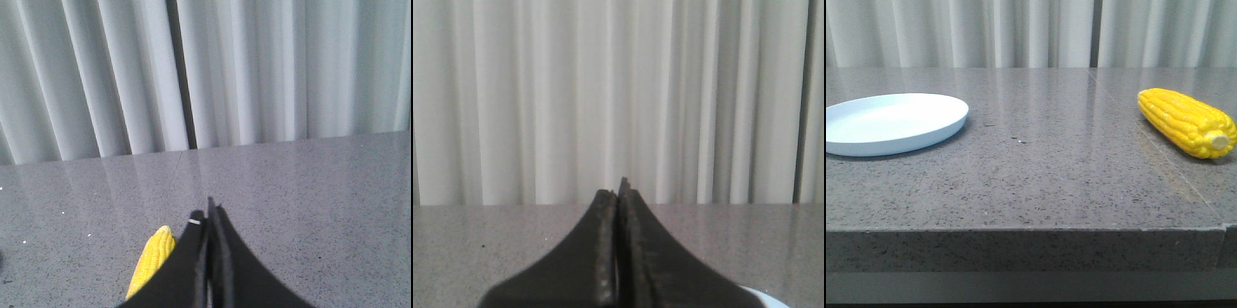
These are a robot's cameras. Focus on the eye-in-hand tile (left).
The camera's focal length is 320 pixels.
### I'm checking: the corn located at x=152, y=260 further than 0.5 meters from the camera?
no

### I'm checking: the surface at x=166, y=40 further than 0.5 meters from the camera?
yes

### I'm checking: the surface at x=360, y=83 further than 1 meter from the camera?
no

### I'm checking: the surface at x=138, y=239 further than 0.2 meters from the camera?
yes

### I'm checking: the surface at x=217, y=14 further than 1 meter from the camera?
no

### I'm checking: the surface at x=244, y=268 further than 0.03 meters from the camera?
yes

